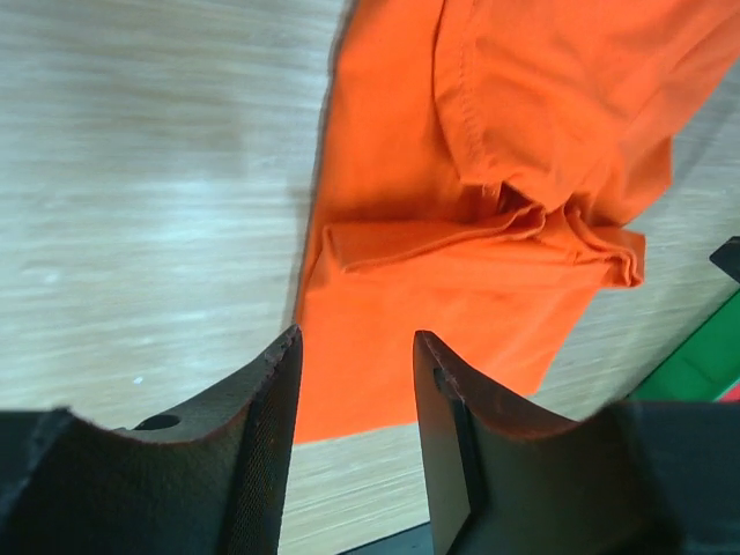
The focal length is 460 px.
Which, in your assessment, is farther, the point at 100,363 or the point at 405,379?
the point at 405,379

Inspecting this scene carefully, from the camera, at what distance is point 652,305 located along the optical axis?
0.41 m

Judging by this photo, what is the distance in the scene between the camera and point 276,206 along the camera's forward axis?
0.20 meters

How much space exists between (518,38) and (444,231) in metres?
0.08

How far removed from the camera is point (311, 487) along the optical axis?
0.36 m

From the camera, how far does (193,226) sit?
190 mm

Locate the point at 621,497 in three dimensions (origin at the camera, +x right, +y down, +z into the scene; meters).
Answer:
(0.020, 0.018, 0.036)

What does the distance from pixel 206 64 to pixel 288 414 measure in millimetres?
122

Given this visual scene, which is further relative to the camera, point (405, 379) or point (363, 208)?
point (405, 379)

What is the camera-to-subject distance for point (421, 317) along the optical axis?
0.26 metres

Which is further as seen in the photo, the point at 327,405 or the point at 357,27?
the point at 327,405

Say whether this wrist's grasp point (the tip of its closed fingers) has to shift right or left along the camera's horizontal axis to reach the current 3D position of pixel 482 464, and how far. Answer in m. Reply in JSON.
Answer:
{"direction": "right", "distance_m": 0.019}

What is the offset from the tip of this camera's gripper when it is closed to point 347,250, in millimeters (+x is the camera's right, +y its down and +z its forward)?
(-7, -31, 42)

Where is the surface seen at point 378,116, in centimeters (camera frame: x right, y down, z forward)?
(0.3, -6.8, 18.8)

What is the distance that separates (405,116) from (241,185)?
7.5 cm

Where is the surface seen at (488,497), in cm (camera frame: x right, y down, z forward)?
(1.6, 3.0, 6.3)

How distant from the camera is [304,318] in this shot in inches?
9.14

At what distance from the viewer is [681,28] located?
0.21m

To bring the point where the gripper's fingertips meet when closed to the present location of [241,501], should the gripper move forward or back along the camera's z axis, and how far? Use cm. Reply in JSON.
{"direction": "back", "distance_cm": 7.8}

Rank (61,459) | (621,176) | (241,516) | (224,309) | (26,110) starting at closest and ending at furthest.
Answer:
1. (61,459)
2. (241,516)
3. (26,110)
4. (224,309)
5. (621,176)

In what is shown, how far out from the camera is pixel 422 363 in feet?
0.40

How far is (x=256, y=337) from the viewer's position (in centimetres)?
24.2

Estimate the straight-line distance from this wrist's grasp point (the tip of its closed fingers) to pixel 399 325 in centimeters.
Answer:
10.9

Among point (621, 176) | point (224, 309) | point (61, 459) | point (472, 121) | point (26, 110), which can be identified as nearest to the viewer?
point (61, 459)

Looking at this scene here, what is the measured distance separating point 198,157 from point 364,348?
0.14 metres

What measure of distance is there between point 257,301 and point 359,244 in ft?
0.22

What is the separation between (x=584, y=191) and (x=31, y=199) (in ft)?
0.83
